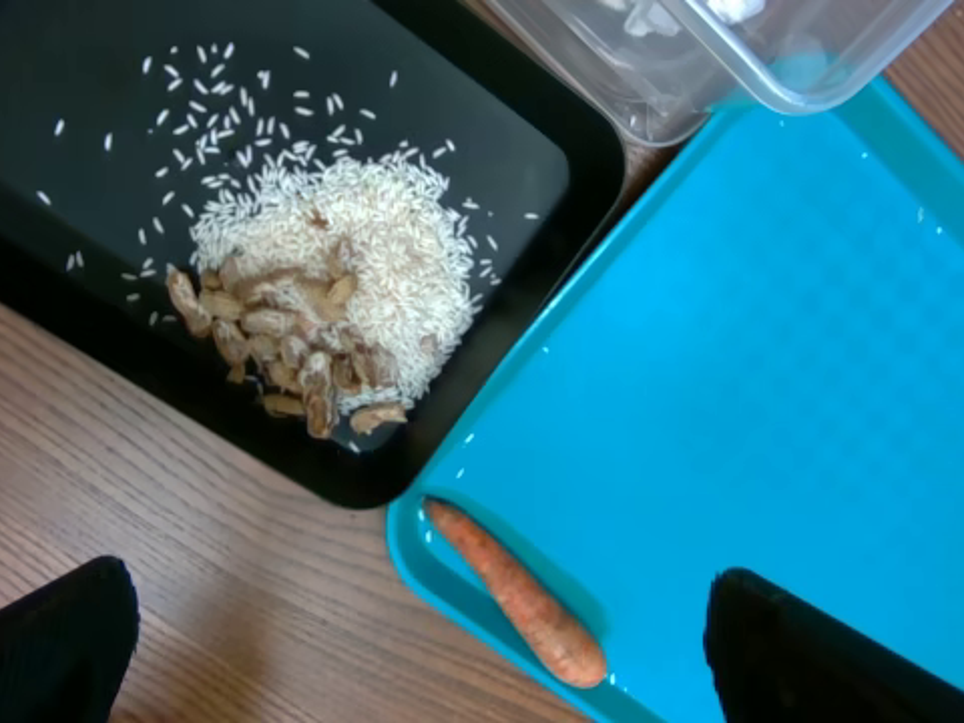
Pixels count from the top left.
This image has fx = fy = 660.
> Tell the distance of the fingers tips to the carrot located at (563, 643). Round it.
24 cm.
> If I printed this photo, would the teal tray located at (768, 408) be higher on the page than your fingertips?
Yes.
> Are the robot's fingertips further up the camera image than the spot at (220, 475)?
No.
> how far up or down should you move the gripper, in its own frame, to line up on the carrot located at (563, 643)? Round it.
18 cm down.
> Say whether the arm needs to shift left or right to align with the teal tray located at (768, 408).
Right.
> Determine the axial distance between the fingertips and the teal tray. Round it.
20 cm.
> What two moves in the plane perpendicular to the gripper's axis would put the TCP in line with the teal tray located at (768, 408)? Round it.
17 cm right, 9 cm down.
